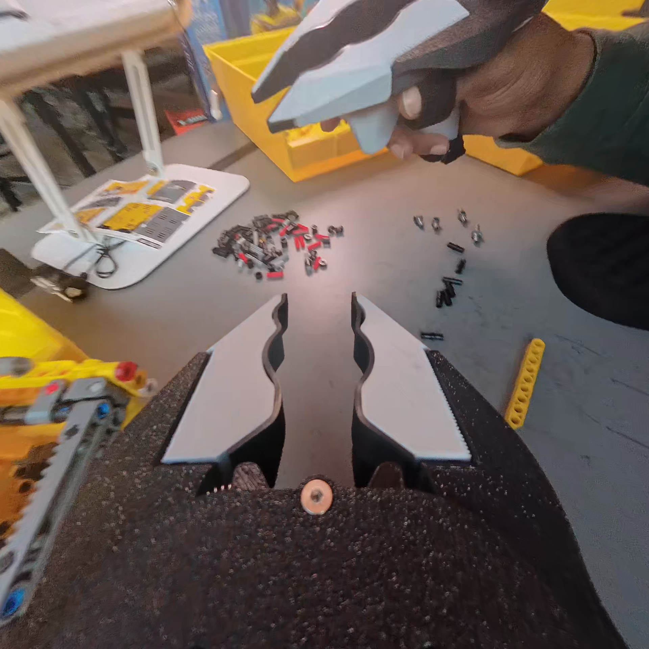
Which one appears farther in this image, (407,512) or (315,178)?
(315,178)

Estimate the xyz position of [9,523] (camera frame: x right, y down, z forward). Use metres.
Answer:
(-0.153, 0.097, 0.133)

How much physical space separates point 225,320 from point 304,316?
2.69 inches

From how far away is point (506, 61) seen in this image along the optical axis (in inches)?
5.80

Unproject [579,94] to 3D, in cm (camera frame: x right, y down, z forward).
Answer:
(16.5, -14.9, 17.6)

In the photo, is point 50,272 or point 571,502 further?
point 50,272

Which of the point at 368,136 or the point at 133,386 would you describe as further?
the point at 368,136

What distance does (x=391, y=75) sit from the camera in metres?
0.129

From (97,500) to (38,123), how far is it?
3.687 metres

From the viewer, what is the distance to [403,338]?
0.335 ft

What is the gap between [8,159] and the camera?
1950 millimetres

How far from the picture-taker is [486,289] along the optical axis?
236 millimetres

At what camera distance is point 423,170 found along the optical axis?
0.358 meters

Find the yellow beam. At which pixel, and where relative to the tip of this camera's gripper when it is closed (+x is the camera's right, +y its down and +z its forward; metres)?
[525,382], offset (0.132, 0.053, 0.026)

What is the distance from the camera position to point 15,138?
211mm

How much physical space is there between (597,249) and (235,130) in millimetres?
545

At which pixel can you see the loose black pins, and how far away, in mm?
[448, 295], 231 mm

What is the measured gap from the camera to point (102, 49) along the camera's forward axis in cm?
21.7

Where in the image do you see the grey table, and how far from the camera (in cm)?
(182, 316), 24.3 cm

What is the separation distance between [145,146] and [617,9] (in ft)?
2.409
